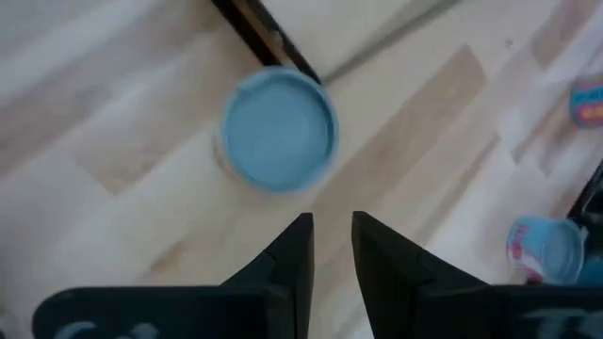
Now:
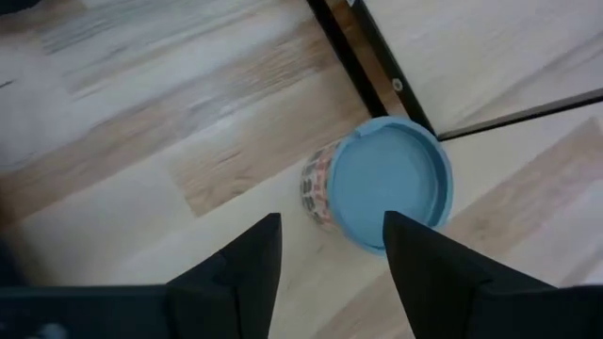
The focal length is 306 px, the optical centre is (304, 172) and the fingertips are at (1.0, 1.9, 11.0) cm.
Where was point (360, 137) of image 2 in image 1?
[247, 93]
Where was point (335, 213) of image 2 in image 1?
[235, 165]
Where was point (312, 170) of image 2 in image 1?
[215, 132]
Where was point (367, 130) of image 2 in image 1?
[252, 85]
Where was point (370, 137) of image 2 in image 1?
[258, 91]
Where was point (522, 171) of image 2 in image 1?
[413, 99]
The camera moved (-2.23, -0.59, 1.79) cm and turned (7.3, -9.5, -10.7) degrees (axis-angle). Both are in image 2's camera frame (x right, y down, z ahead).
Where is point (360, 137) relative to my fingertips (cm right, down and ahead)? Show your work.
Match in image 1: (247, 93)
Lens distortion: small
Without the rotation = (247, 93) rotated by (-7.3, 9.5, 10.7) degrees = (310, 130)
Disparity in x = 310 − 360 = -50 px
Pixels from centre = 310 − 304 = 6 px
Depth = (focal length × move right − pixels from centre × move ahead) ÷ disparity = (306 × (-2.23) − 6 × 1.79) ÷ (-50) = (-682.38 − 10.74) ÷ (-50) = -693.12 ÷ (-50) = 13.9 cm
Right of the camera = (x − centre x) × depth ÷ focal length = (360 − 304) × 13.9 ÷ 306 = 2.5 cm
Down from the camera = (y − centre y) × depth ÷ focal length = (137 − 172) × 13.9 ÷ 306 = -1.6 cm
From the fingertips = (right, down, depth) − fingertips = (2.5, -1.6, 13.9) − (1.0, 1.9, 11.0) = (1.5, -3.5, 2.9) cm
Between the fingers? no
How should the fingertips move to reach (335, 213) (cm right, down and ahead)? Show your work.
Match in image 1: (235, 165)
Lens distortion: small
Without the rotation = (235, 165) rotated by (-7.3, 9.5, 10.7) degrees = (285, 196)
Disparity in x = 285 − 335 = -50 px
Pixels from centre = 285 − 304 = -19 px
Depth = (focal length × move right − pixels from centre × move ahead) ÷ disparity = (306 × (-2.23) − (-19) × 1.79) ÷ (-50) = (-682.38 − (-34.01)) ÷ (-50) = -648.37 ÷ (-50) = 13.0 cm
Right of the camera = (x − centre x) × depth ÷ focal length = (335 − 304) × 13.0 ÷ 306 = 1.3 cm
Down from the camera = (y − centre y) × depth ÷ focal length = (213 − 172) × 13.0 ÷ 306 = 1.7 cm
From the fingertips = (right, down, depth) − fingertips = (1.3, 1.7, 13.0) − (1.0, 1.9, 11.0) = (0.3, -0.2, 2.0) cm
Between the fingers? no
